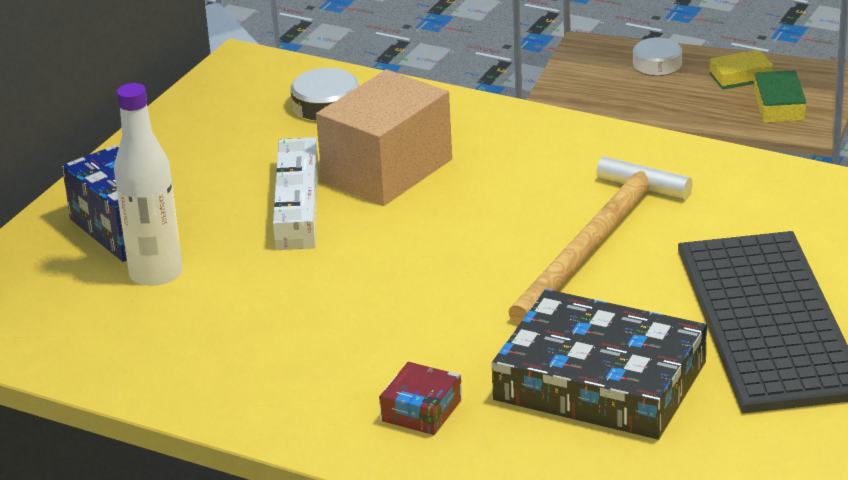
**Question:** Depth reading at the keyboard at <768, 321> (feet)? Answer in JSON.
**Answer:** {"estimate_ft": 7.7}

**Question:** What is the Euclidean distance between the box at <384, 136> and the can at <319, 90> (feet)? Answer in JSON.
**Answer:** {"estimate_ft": 0.8}

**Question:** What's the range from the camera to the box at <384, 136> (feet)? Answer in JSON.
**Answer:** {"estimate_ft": 8.5}

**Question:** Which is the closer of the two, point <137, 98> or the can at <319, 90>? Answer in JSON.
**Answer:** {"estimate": "point <137, 98>"}

